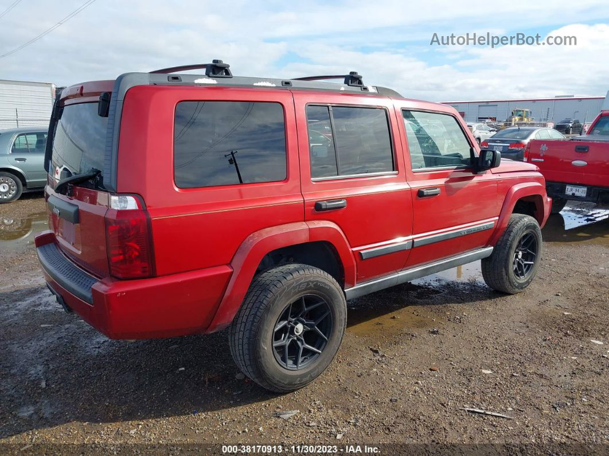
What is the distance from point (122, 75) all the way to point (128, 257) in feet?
3.23

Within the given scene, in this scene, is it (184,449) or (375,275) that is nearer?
(184,449)

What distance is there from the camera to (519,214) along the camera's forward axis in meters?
4.76

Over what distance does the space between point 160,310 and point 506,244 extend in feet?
11.3

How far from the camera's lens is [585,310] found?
4.45m

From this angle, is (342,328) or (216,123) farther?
(342,328)

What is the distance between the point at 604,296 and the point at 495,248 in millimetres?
1325

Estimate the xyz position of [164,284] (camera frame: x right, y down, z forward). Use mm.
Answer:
(-758, 304, 2506)

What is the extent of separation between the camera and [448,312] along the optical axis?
14.6ft

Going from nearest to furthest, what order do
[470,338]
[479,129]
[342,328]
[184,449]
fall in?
[184,449], [342,328], [470,338], [479,129]

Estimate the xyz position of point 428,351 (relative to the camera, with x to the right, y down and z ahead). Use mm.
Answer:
(976, 974, 3662)

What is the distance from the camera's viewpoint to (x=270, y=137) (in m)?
2.93

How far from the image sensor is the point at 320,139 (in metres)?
3.19

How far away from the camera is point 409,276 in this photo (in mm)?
3881

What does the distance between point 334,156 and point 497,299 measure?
2.62m

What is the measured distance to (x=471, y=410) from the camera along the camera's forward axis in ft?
9.45

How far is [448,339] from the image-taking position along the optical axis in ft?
12.7

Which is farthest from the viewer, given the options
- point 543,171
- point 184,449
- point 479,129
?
point 479,129

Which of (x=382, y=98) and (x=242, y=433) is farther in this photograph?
(x=382, y=98)

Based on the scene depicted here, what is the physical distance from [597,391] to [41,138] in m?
10.9

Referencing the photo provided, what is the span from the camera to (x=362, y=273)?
3498 mm

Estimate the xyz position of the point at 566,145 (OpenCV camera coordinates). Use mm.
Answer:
(4235, -1327, 7500)

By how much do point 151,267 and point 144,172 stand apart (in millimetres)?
504
